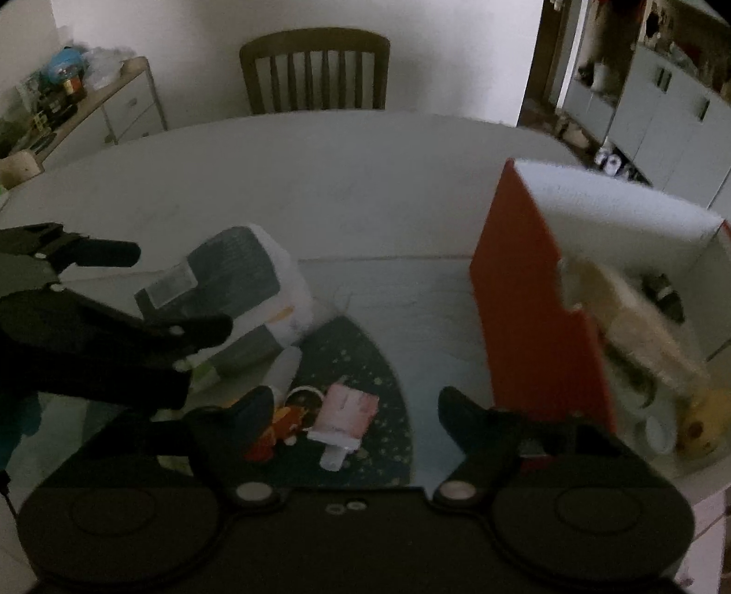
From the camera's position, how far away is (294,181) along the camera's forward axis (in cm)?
34.6

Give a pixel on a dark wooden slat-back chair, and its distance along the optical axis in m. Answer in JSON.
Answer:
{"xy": [314, 71], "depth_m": 0.918}

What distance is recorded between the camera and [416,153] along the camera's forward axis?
385 mm

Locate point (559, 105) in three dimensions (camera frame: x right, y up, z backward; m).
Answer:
(1.616, 1.615, -2.220)

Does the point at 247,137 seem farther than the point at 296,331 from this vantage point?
Yes

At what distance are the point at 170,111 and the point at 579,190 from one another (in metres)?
1.27

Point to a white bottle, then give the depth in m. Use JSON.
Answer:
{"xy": [285, 365], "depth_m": 0.211}

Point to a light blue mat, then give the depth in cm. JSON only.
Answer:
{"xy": [411, 310], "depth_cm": 25.4}

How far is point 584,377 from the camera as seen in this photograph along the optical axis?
11.9 centimetres

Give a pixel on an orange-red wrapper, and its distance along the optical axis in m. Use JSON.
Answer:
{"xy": [282, 425], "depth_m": 0.188}

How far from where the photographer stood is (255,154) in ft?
1.25

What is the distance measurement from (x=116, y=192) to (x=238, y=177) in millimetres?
186

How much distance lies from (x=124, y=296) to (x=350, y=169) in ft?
0.86

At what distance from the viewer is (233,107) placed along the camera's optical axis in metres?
1.00

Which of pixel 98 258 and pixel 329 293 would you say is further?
pixel 329 293

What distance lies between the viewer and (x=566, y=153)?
42.4cm

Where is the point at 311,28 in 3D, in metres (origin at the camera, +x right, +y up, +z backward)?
(-0.152, 0.791, -0.779)

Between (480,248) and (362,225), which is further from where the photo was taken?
(362,225)

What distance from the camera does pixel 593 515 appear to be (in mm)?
41

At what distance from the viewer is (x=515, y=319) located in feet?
0.62

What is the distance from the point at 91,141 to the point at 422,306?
0.91 meters
